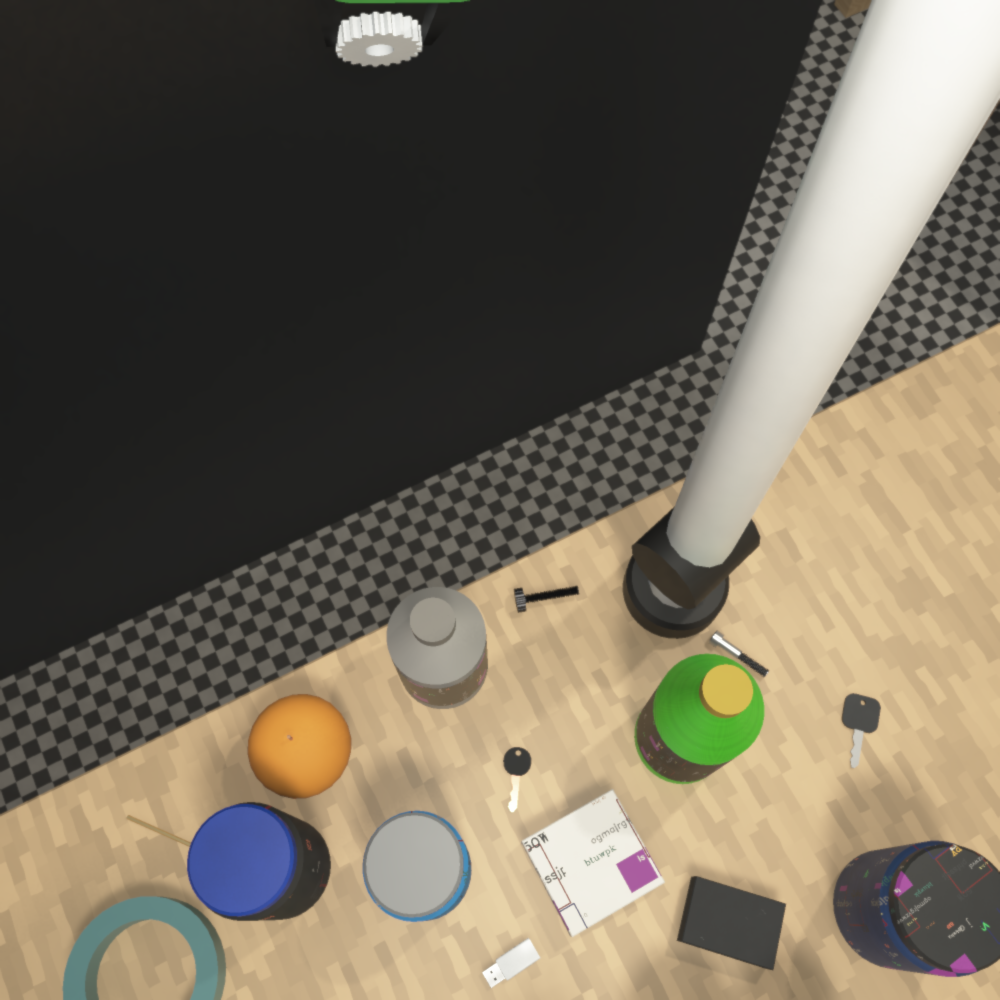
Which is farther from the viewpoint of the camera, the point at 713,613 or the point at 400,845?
the point at 713,613

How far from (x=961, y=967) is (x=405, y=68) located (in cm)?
73.4

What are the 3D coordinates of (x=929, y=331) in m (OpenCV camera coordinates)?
(0.662, -0.260, 1.698)

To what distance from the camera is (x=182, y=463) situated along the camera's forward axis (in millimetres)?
1228

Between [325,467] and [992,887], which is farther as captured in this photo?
[325,467]

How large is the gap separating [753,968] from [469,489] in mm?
926

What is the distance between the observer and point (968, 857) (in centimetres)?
68.2

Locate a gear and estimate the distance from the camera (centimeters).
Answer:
[379, 39], 60.4 centimeters

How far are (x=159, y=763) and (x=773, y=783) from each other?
1.516 feet

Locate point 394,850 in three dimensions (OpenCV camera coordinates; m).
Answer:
(-0.068, 0.225, 0.706)

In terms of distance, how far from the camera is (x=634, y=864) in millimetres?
779

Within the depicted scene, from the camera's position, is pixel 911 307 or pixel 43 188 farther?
pixel 911 307

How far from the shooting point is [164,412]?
1.119 m

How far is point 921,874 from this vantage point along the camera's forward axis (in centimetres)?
67.8

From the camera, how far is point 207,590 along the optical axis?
1.557m

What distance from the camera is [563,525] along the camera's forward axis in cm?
158.9

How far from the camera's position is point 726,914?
2.525 ft

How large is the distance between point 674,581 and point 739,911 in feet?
0.782

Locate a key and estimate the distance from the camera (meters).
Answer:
[516, 770], 0.826 meters
